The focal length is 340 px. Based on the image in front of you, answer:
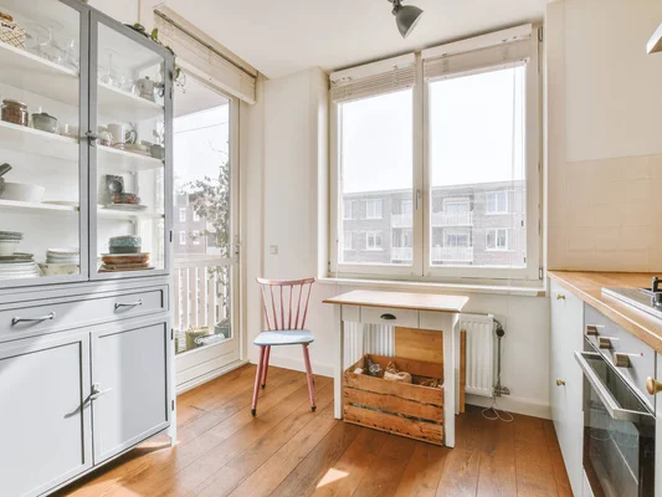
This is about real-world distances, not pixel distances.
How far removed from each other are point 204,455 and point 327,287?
4.85 feet

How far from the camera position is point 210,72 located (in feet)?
8.90

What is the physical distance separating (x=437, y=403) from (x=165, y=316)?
62.7 inches

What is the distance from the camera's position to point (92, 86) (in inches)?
63.8

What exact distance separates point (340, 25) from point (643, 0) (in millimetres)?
1773

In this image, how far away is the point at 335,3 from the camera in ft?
6.95

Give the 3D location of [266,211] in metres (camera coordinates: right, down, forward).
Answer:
(-0.59, -0.34, 3.16)

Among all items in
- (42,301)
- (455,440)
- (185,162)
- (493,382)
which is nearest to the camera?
(42,301)

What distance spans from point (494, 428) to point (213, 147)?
2.96 m

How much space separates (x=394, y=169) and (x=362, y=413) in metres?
1.81

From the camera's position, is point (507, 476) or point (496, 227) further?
point (496, 227)

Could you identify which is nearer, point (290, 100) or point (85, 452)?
point (85, 452)

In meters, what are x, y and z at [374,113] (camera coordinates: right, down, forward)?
(0.37, -1.14, 2.84)

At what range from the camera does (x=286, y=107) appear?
3069mm

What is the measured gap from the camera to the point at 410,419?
75.8 inches

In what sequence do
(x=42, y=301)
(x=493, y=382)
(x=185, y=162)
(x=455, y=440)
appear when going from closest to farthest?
(x=42, y=301) → (x=455, y=440) → (x=493, y=382) → (x=185, y=162)

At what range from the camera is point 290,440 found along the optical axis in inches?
76.7

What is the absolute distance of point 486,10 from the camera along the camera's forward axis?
7.00 ft

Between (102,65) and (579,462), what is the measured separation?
2750mm

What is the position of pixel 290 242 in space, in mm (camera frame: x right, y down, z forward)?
(-361, -50, 3039)

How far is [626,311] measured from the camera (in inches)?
33.4

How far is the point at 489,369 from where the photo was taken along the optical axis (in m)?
2.18

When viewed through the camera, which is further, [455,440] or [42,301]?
[455,440]
